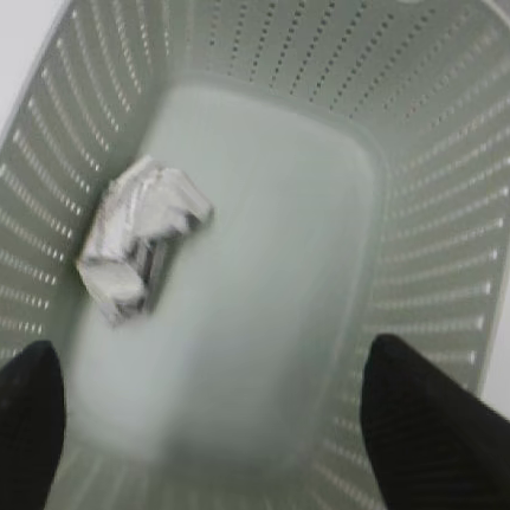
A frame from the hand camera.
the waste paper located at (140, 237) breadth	0.037 m
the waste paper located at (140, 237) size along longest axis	0.066 m
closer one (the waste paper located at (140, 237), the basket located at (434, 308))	the basket
